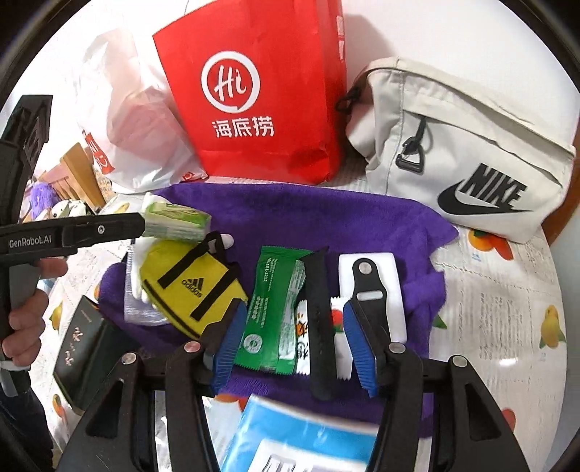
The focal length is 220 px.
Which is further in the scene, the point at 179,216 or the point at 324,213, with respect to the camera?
the point at 324,213

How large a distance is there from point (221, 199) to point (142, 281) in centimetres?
14.7

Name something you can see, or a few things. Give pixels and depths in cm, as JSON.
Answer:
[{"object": "black watch strap", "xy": [319, 320], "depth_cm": 16.6}]

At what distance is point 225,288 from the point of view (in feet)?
0.636

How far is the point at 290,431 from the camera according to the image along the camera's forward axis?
9.4cm

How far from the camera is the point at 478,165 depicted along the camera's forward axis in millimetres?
164

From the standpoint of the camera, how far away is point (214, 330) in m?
0.083

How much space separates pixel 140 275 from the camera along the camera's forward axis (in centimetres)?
17.0

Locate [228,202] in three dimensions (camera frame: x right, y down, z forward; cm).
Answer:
(-8.4, -5.7, 27.2)

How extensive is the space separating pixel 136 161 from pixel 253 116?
214 millimetres

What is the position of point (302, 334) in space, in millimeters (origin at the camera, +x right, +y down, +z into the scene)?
(6, 70, 169)

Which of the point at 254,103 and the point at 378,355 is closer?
the point at 378,355

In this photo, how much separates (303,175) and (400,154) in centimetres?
13.0

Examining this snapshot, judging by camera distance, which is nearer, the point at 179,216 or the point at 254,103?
the point at 179,216

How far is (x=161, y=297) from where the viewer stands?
6.81 inches

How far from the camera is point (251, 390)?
0.129 metres

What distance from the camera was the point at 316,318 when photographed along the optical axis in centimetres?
16.8

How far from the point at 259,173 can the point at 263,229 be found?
0.340 ft
